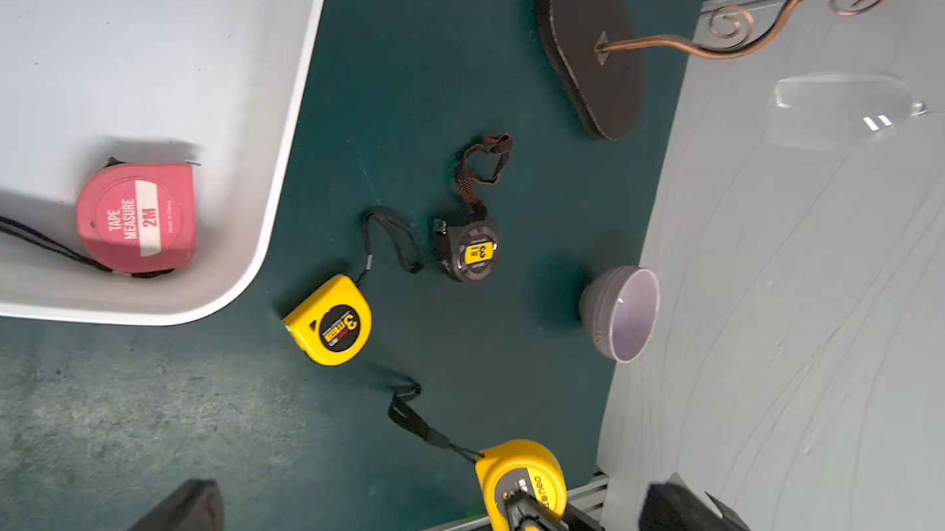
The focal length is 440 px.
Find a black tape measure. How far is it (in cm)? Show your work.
Location: (464, 242)
Edge pixels: (462, 281), (477, 142)
Apparent span = sqrt((477 - 462)^2 + (281 - 142)^2) = 140 px
True span ≈ 12.4 cm
Distance = focal length * true span / apparent span = 440 * 12.4 / 140 = 39.0 cm
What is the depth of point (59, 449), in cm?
26.3
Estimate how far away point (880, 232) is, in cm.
51.5
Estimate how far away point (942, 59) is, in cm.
50.0
